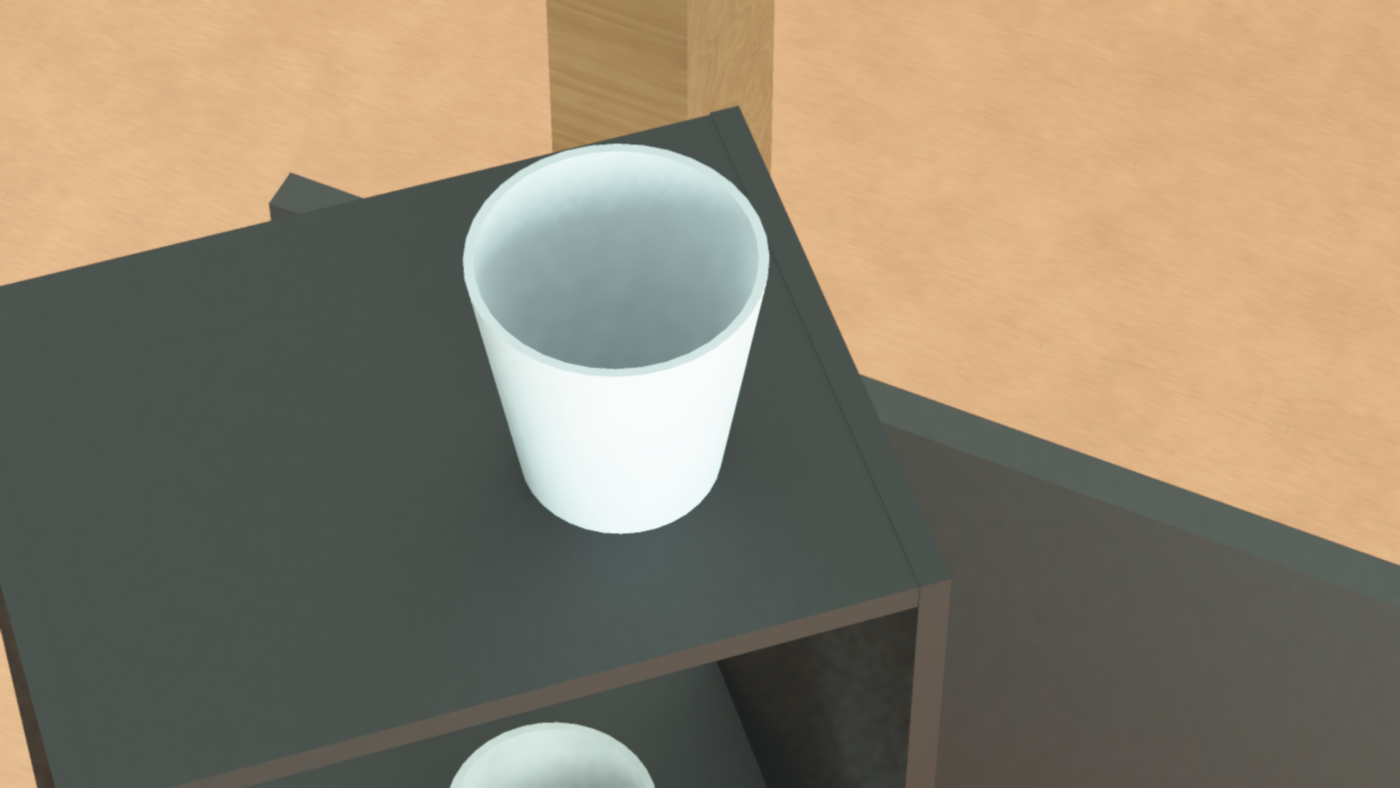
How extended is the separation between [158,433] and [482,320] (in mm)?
145

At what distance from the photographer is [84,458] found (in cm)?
128.6

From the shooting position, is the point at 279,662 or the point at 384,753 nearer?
the point at 279,662

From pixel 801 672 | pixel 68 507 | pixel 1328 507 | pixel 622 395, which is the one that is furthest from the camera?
pixel 1328 507

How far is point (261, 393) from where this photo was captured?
130.3 centimetres

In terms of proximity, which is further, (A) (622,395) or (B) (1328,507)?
(B) (1328,507)

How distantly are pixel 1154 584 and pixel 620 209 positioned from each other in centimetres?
51.7

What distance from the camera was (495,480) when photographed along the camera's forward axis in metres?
1.28

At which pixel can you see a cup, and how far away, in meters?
(617,300), 1.282 meters

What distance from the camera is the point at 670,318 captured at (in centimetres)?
128.1

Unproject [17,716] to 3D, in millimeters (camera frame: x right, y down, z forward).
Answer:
(-478, 226, 2860)

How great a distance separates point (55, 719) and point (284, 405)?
0.14m

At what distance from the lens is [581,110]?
2766mm

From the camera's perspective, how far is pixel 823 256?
3.12 metres

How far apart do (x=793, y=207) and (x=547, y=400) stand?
1.96m

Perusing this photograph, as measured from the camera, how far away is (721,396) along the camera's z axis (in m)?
1.22

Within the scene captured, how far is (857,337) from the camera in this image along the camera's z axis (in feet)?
10.08

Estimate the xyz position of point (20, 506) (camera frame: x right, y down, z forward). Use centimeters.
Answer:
(-21.2, 3.5, 127.5)
